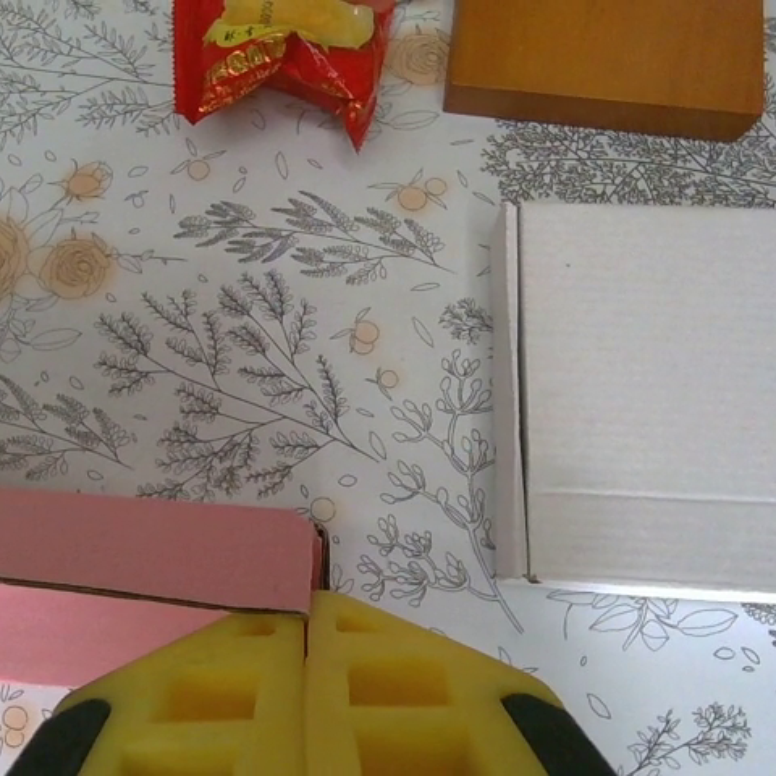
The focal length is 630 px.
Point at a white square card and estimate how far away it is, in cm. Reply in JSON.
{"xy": [655, 406], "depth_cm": 20.3}
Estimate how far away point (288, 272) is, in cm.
25.3
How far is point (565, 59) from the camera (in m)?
0.249
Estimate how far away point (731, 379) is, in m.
0.204
